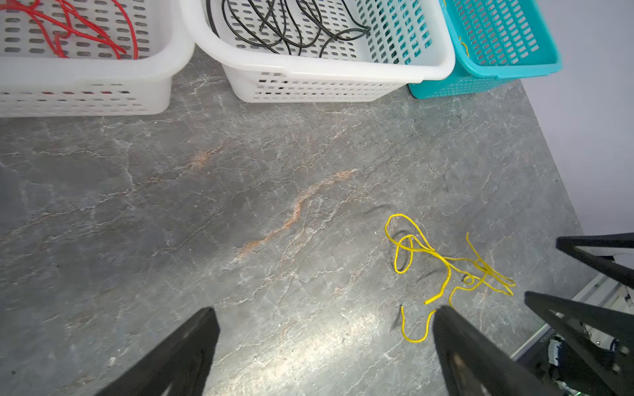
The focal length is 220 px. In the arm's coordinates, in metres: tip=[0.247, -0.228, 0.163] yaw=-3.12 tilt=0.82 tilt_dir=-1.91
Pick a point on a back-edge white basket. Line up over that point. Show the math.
Back-edge white basket: at (406, 52)
Going straight down, the gripper lands at: (265, 290)
Error right in the picture ≈ 0.148 m
Error up in the picture ≈ 0.266 m
Picture right, in the arm's axes = (cos(yaw), sin(yaw)) = (cos(-3.12), sin(-3.12)) = (-1.000, -0.022)
Picture up, in the arm's axes = (-sin(yaw), cos(yaw)) = (0.022, -1.000)
Move = error right · picture right + error up · picture up = 0.148 · (-1.000, -0.022) + 0.266 · (0.022, -1.000) = (-0.142, -0.269) m
Target = tip + move = (0.247, -0.228) + (-0.142, -0.269) = (0.105, -0.497) m
Length of the move = √((-0.142)² + (-0.269)²) = 0.304 m
Already lined up (within 0.02 m)? 0.304 ≥ 0.02, so no
